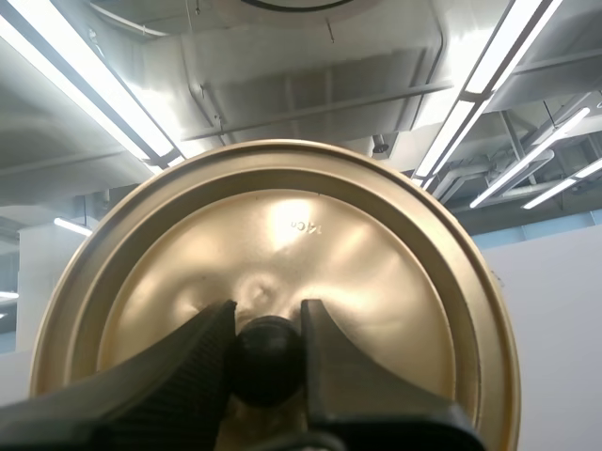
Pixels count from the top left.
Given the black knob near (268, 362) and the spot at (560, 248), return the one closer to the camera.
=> the black knob near (268, 362)
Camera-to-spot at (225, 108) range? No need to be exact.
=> about 2.0m
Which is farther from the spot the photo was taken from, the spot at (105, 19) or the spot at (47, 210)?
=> the spot at (47, 210)
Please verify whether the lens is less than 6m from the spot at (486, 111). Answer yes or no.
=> yes
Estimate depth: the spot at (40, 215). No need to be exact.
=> about 3.3m
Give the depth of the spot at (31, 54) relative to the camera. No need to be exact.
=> about 1.3m
